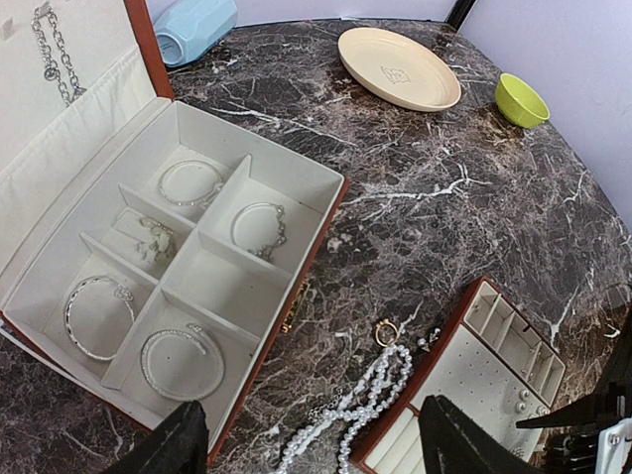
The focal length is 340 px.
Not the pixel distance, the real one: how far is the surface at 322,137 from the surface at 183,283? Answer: As the crow flies, the surface at 322,137 to the surface at 183,283 is 8.7 in.
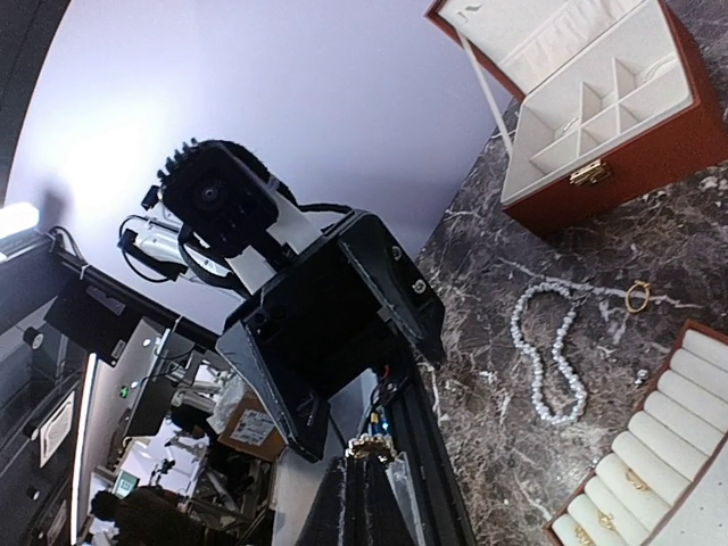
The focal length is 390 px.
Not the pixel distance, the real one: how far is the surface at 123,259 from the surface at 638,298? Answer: As the crow flies, the surface at 123,259 to the surface at 638,298 is 35.5 in.
